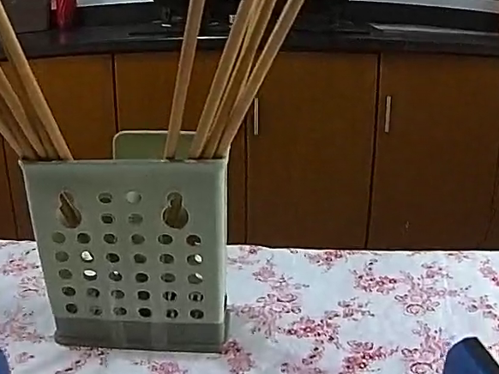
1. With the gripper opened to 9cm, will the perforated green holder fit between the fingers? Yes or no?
no
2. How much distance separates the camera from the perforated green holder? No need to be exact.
32cm
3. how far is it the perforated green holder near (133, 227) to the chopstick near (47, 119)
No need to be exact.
8cm
